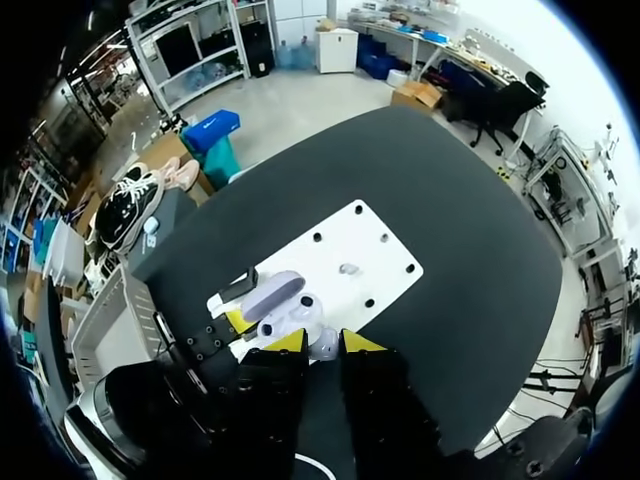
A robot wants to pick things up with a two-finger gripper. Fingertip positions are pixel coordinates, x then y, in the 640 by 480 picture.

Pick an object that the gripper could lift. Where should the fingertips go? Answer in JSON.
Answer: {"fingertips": [[341, 282], [352, 261]]}

